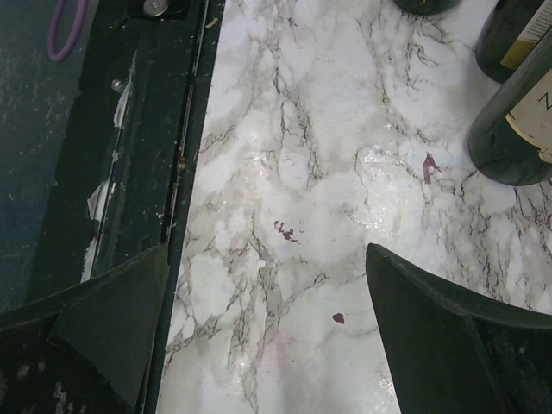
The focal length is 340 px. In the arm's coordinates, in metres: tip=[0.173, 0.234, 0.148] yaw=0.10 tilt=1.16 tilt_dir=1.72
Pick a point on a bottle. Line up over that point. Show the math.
Bottle: pixel (516, 23)
Going straight down, the gripper lands at: (292, 279)
Error right in the image ≈ 0.177 m
Error up in the image ≈ 0.175 m
Image right, in the arm's axes = (cos(yaw), sin(yaw)) = (cos(0.10), sin(0.10)) = (0.995, 0.100)
Image up, in the arm's axes = (-sin(yaw), cos(yaw)) = (-0.100, 0.995)
Move = error right × image right + error up × image up = 0.177 × (0.995, 0.100) + 0.175 × (-0.100, 0.995) = (0.159, 0.192) m
Target = tip + move = (0.173, 0.234) + (0.159, 0.192) = (0.332, 0.426) m
Distance to move = √(0.159² + 0.192²) = 0.249 m
Lined up before moving (within 0.02 m)? 0.249 ≥ 0.02, so no
